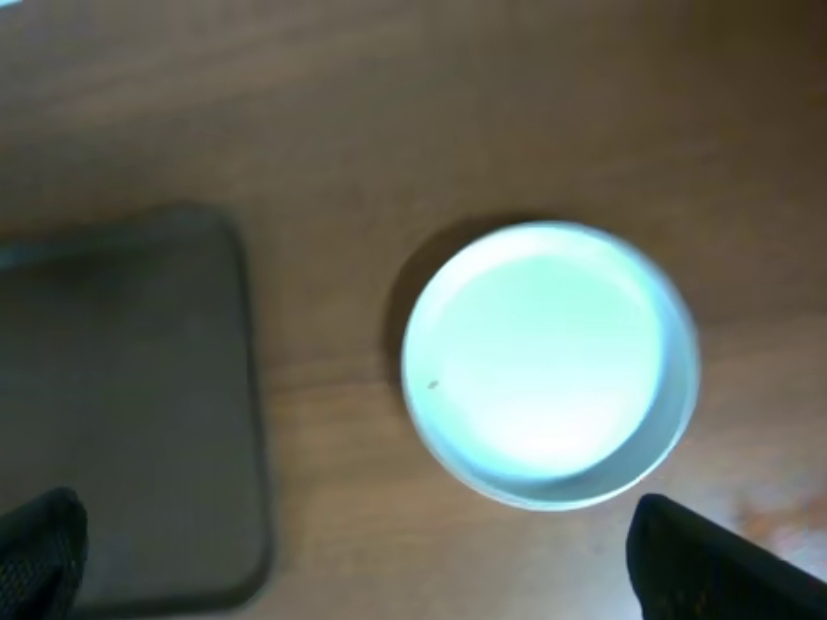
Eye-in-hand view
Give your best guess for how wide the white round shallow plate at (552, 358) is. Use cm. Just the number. 19.7
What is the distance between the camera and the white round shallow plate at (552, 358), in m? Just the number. 0.395
